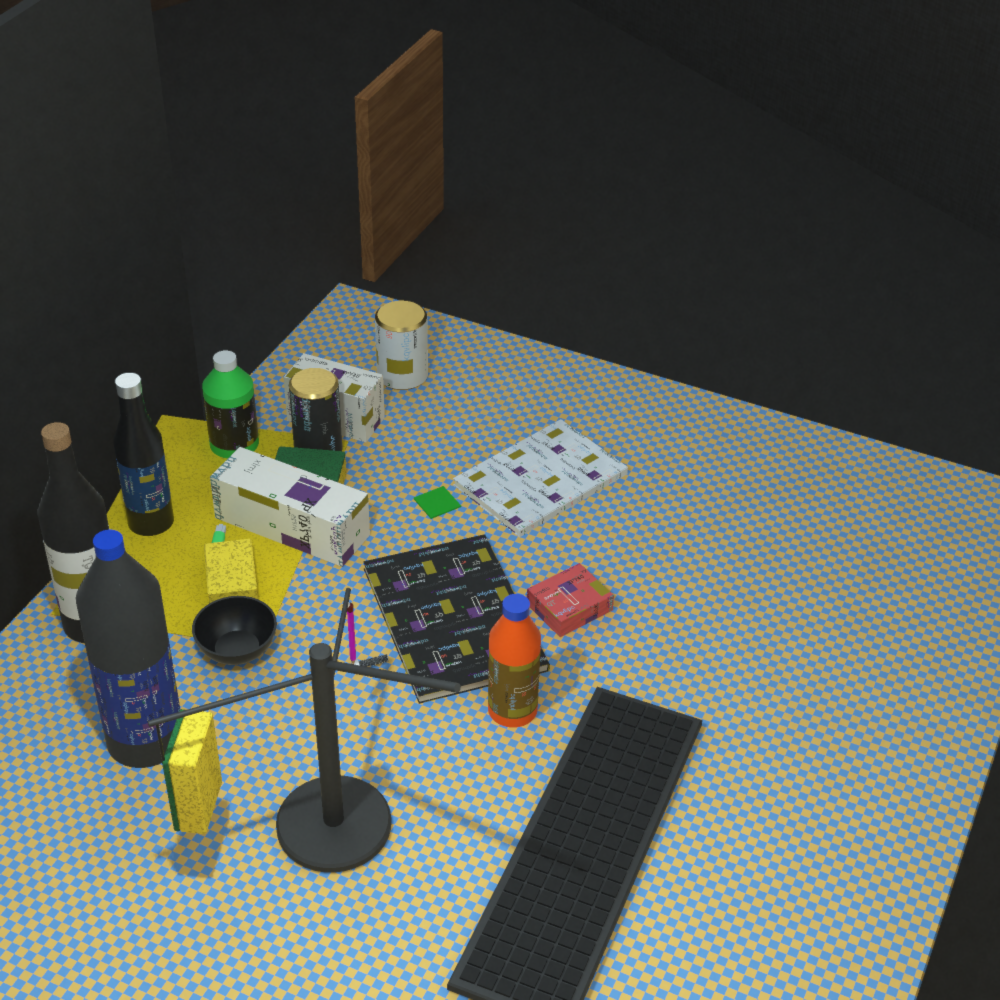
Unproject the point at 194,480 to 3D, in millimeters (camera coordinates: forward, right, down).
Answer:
(2254, -411, -26)

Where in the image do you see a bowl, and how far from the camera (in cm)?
(234, 629), 204.1 cm

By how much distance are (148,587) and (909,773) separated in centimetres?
87.3

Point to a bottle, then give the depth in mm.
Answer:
[127,652], 1763 mm

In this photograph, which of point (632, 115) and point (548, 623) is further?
point (632, 115)

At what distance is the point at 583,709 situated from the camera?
1.964 m

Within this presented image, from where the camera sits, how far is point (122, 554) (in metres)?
1.719

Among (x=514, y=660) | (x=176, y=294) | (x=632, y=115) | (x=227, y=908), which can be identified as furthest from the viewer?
(x=632, y=115)

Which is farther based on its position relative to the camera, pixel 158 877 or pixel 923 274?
pixel 923 274

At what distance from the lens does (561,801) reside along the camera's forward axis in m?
1.844

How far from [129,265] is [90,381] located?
0.190m

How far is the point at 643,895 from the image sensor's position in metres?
1.772

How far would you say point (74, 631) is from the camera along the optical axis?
79.43 inches

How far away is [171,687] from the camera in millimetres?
1847

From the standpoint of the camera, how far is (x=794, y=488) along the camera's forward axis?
7.430 feet

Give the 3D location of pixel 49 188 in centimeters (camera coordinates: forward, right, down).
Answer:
(236.2, -63.5, -43.9)

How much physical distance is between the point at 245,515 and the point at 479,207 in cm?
214.6

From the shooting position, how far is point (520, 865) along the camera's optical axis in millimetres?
1780

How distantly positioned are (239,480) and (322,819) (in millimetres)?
512
